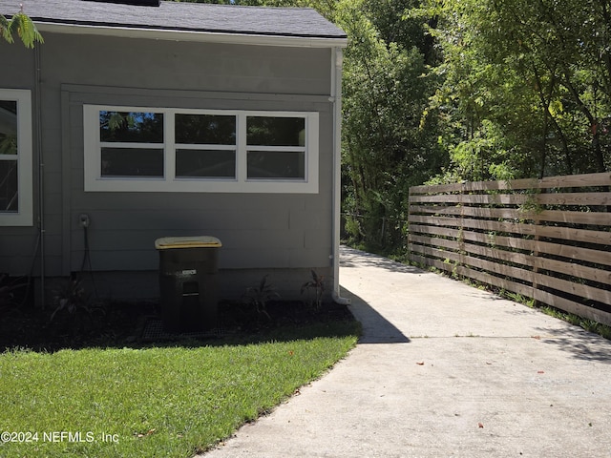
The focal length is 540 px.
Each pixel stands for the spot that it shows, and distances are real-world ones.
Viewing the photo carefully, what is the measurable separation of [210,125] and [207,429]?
16.2ft

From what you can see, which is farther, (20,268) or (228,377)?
(20,268)

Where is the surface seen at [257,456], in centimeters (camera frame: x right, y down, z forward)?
(-30, 139, 333)

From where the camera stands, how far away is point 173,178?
7.49 meters

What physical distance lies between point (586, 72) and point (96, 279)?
23.7ft

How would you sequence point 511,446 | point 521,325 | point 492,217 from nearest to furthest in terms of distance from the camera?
1. point 511,446
2. point 521,325
3. point 492,217

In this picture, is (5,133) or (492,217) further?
(492,217)

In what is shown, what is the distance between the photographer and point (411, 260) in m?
12.9

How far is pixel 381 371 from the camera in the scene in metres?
5.03

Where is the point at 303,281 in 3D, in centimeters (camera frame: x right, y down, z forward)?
(-3, 77, 790)

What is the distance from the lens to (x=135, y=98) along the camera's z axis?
7.39 metres

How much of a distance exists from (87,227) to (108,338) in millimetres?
1820

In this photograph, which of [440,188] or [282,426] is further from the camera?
[440,188]

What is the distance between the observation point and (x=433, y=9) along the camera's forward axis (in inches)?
377

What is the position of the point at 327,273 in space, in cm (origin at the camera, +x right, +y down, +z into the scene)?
(33, 65, 793)

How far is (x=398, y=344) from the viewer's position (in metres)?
5.97

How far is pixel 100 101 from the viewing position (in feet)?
24.1

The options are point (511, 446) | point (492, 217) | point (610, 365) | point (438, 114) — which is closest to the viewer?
point (511, 446)

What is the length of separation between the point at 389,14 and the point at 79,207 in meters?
14.6

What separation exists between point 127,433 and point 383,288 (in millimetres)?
6374

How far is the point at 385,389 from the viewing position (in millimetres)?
4555

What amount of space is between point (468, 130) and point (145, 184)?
24.5 ft

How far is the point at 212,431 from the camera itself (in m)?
3.57
